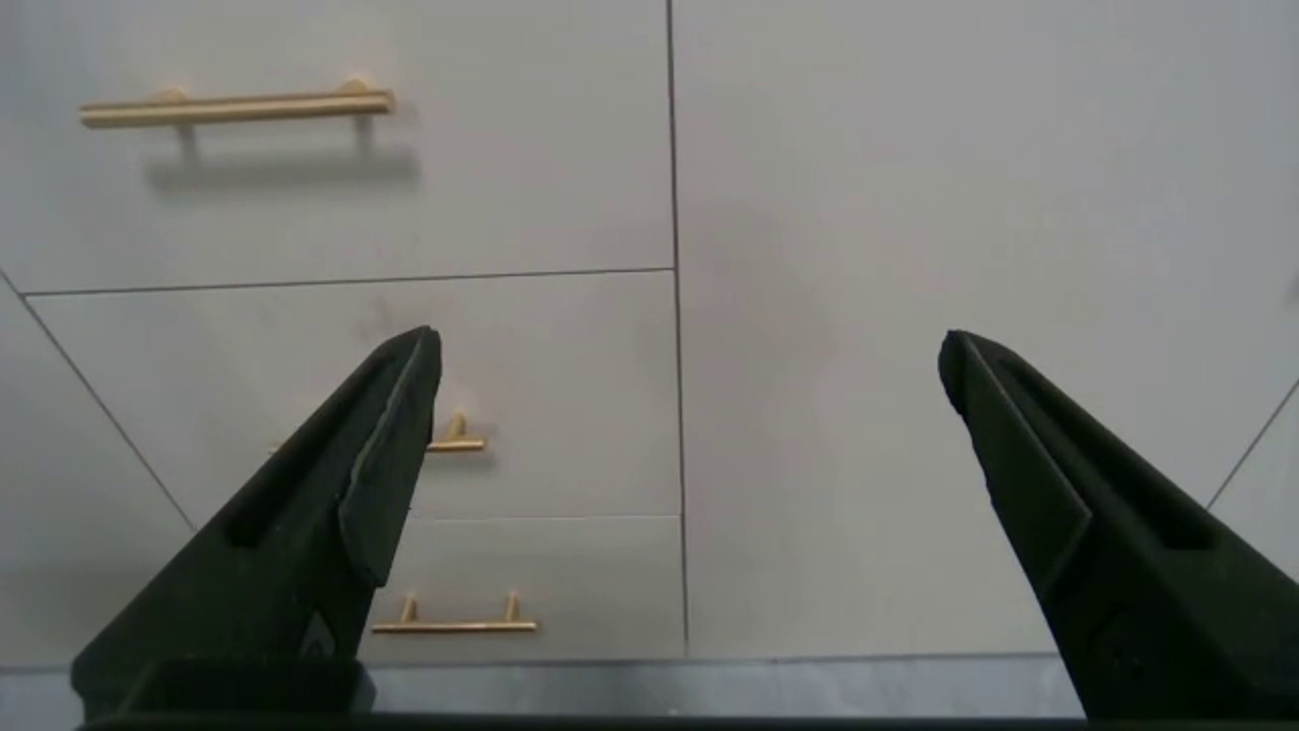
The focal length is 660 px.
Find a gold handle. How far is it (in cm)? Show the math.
Position in the image: (169, 110)
Edge pixels: (79, 113), (394, 95)
Span in the image = √((394 - 79)² + (113 - 95)²) = 316 px
Physical span ≈ 14.1 cm
Distance from the camera = focal length × physical span / span in the image = 660 × 14.1 / 316 = 29.4 cm
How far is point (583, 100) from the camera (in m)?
0.312
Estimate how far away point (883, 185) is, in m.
0.337
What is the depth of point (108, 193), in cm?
34.7
